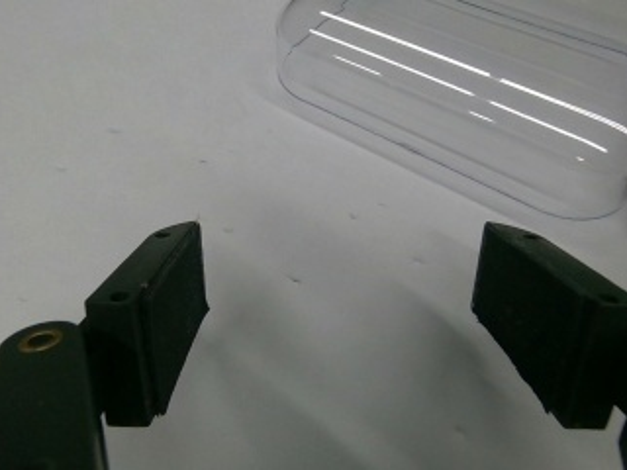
Question: distance from camera to the surface at (600, 110)? A rough figure will do.
Answer: 15 cm

Question: which is deeper the surface at (584, 196) or the surface at (575, 87)
Answer: The surface at (575, 87)

Question: Distance of the surface at (345, 145) from the lens? A rough figure will do.
Answer: 14 cm

Question: Estimate the true distance between the surface at (345, 145) and the surface at (575, 87). A rough figure will do.
Answer: 9 cm

